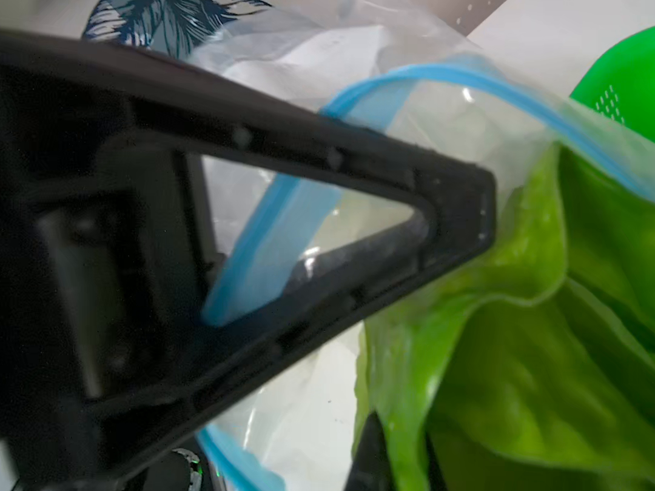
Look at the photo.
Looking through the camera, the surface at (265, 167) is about 7 centimeters away.
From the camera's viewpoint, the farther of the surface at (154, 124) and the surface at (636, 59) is the surface at (636, 59).
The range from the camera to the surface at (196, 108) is 6 centimeters.
